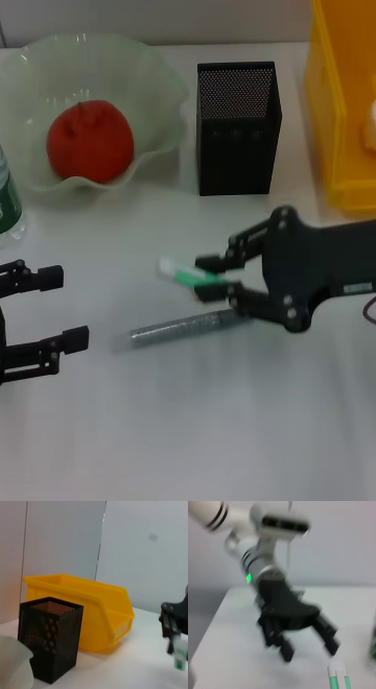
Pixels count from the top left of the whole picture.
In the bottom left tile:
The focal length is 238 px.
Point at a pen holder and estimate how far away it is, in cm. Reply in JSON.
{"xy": [49, 638], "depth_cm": 35.1}
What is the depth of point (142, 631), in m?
0.65
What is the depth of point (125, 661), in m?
0.47
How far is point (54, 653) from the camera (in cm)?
35.2
